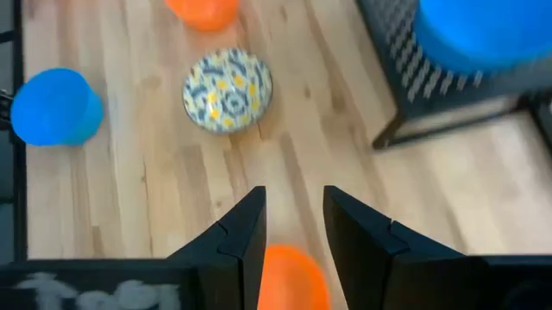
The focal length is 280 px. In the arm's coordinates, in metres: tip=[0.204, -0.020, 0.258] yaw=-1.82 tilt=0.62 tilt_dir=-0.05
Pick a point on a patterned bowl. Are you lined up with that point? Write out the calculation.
Patterned bowl: at (227, 94)
Where the gripper would land if lowered vertically: (312, 217)
Gap right in the image ≈ -0.119 m
Gap up in the image ≈ 0.178 m
Image right, in the arm's axes = (cos(yaw), sin(yaw)) = (cos(-1.82), sin(-1.82)) = (-0.247, -0.969)
Image up, in the arm's axes = (-sin(yaw), cos(yaw)) = (0.969, -0.247)
Move = gap right · image right + gap up · image up = -0.119 · (-0.247, -0.969) + 0.178 · (0.969, -0.247) = (0.202, 0.071) m
Goal = tip + move = (0.204, -0.020) + (0.202, 0.071) = (0.406, 0.051) m
Distance to move = √(0.202² + 0.071²) = 0.214 m
Lined up (within 0.02 m)? 0.214 ≥ 0.02, so no
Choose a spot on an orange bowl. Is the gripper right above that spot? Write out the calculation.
Orange bowl: at (294, 288)
Where the gripper would land if lowered vertically: (312, 217)
Gap right in the image ≈ -0.024 m
Gap up in the image ≈ -0.087 m
Image right, in the arm's axes = (cos(yaw), sin(yaw)) = (cos(-1.82), sin(-1.82)) = (-0.247, -0.969)
Image up, in the arm's axes = (-sin(yaw), cos(yaw)) = (0.969, -0.247)
Move = gap right · image right + gap up · image up = -0.024 · (-0.247, -0.969) + (-0.087) · (0.969, -0.247) = (-0.078, 0.045) m
Goal = tip + move = (0.204, -0.020) + (-0.078, 0.045) = (0.126, 0.025) m
Distance to move = √((-0.078)² + 0.045²) = 0.090 m
Lined up (within 0.02 m)? 0.090 ≥ 0.02, so no
